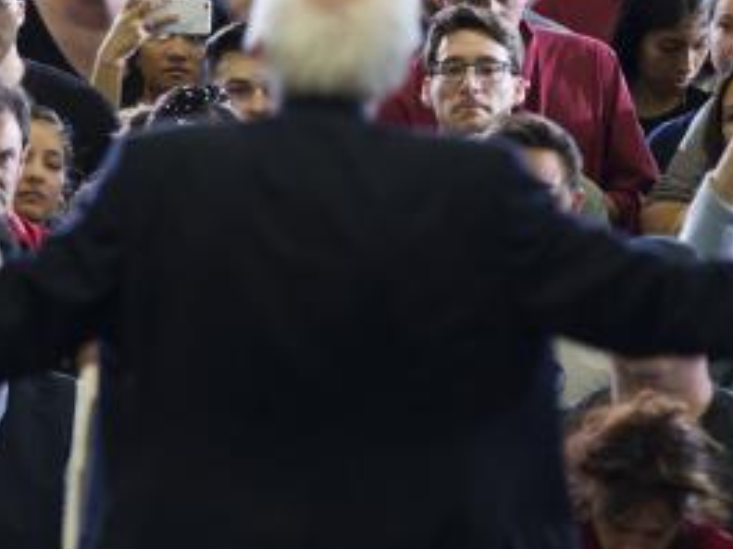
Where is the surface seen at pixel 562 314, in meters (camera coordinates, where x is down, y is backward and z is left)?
(0.06, -9.94, -0.27)

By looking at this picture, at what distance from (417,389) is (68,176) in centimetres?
660

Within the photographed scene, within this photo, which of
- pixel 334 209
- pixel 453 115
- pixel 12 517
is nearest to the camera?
pixel 334 209

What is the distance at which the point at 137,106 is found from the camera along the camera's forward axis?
1744 cm

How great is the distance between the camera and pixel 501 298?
393 inches

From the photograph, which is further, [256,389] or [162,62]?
[162,62]

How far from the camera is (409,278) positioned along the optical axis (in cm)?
994

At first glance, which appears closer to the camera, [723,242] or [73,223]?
[73,223]

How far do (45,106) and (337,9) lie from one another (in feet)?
23.3

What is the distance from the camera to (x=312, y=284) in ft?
32.6

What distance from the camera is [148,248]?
395 inches

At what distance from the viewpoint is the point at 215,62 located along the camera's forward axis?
55.2ft

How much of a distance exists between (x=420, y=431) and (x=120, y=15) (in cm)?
796

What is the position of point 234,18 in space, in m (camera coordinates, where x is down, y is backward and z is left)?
(-0.66, -18.37, 0.34)

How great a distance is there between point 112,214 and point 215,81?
6.78 metres

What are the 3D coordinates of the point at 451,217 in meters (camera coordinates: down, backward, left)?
(-0.08, -9.94, -0.12)

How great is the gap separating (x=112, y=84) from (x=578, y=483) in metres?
5.60

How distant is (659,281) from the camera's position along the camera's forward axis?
9.92 metres

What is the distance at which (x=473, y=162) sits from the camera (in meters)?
9.97

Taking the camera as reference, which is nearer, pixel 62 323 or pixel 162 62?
pixel 62 323

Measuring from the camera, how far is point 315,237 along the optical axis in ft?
32.6

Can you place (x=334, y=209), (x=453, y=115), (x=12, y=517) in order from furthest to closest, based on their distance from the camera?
(x=453, y=115) → (x=12, y=517) → (x=334, y=209)

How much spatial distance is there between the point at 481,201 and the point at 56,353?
0.67 metres
